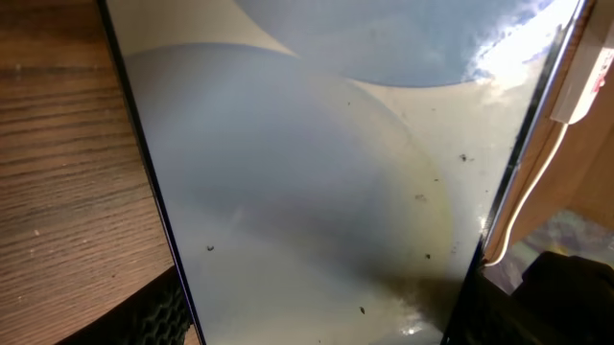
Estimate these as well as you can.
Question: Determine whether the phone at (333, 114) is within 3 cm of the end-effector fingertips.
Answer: No

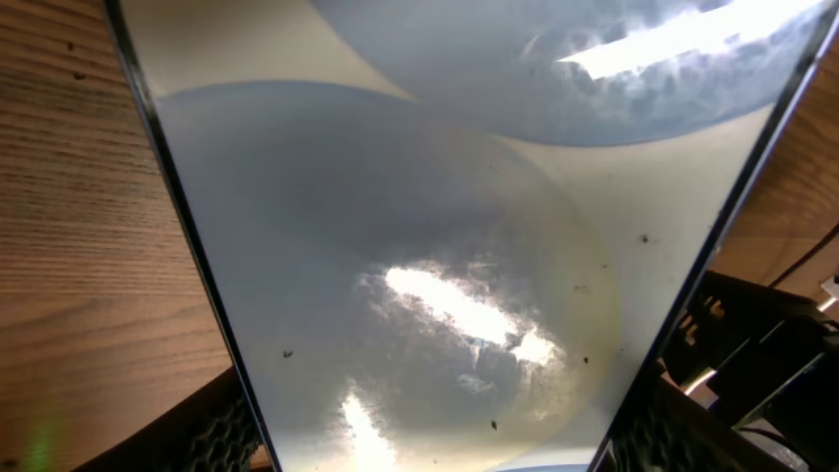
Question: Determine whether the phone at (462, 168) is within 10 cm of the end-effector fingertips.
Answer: Yes

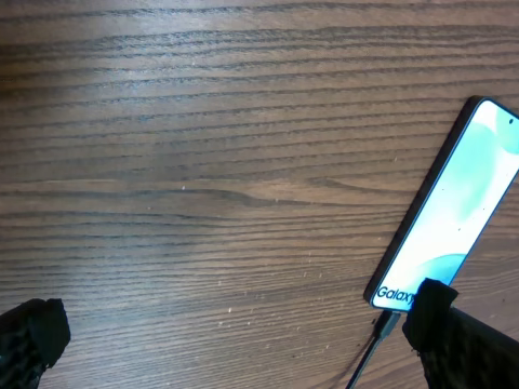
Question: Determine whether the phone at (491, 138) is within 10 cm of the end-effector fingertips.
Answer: No

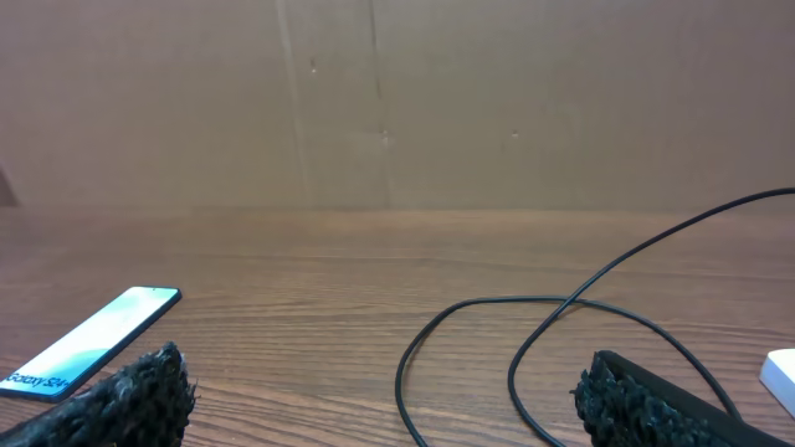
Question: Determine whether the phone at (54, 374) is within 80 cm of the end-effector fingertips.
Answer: Yes

